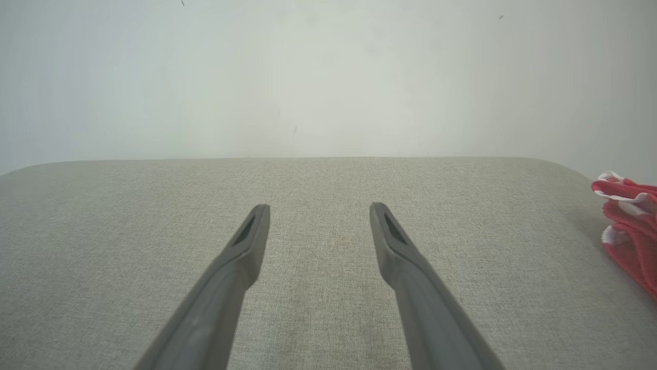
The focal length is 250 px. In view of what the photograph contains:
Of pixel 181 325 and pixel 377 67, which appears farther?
pixel 377 67

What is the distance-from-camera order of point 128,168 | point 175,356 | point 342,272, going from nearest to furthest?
point 175,356
point 342,272
point 128,168

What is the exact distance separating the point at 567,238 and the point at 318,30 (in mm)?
492

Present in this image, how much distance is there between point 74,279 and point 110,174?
222 millimetres

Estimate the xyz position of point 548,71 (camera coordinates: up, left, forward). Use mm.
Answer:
(254, -418, 461)

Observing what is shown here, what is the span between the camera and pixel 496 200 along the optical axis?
28.6cm

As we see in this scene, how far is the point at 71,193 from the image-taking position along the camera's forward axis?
31.5 cm

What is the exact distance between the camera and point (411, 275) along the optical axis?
0.076 meters

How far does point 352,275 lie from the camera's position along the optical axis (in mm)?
202

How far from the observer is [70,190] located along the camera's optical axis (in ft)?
1.048

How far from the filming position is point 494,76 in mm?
475

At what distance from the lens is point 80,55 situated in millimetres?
502

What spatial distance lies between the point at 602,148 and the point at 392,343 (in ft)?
2.293

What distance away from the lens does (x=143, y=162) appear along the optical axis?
1.334ft

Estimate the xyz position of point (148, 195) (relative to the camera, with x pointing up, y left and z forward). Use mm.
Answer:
(11, 226, 307)

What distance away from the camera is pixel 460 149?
55.3 cm

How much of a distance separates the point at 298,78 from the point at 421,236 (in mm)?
418

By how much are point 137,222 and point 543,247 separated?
0.402 metres

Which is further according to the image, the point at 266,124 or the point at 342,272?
the point at 266,124

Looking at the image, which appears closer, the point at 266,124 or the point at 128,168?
the point at 128,168

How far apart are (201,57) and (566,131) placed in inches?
30.47

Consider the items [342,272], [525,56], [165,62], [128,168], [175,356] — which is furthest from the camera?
[165,62]

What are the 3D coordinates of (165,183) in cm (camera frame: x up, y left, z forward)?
(2.7, 22.2, 33.4)
